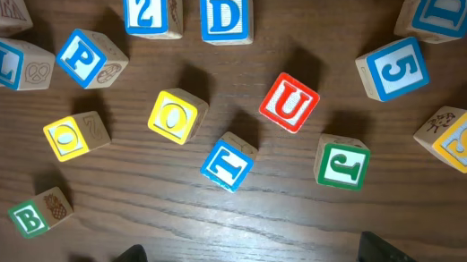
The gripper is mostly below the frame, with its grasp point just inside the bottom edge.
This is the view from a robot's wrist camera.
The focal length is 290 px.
In this image, the yellow-faced cube at pixel [454, 135] sits on the gripper's right.
From the hand camera's perspective, the yellow-faced cube at pixel [454, 135] is offset from the gripper centerline by 0.3 inches up.
Depth-wise, along the approach, the yellow-faced cube at pixel [454, 135] lies in front of the fingers by 3.8 inches.
